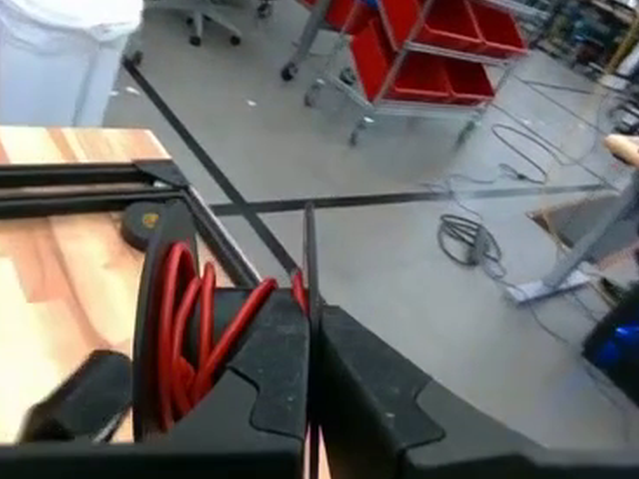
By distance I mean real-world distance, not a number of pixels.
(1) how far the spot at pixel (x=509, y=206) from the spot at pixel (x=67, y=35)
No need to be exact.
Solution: approximately 2.6 meters
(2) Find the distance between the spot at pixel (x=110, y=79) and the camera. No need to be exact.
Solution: approximately 1.8 meters
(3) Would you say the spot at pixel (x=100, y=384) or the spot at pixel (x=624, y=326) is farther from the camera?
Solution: the spot at pixel (x=624, y=326)
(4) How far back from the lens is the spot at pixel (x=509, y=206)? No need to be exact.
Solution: approximately 3.4 meters
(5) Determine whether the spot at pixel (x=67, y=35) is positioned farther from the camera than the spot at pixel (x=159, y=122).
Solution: no
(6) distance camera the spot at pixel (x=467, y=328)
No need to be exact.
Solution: approximately 2.2 meters
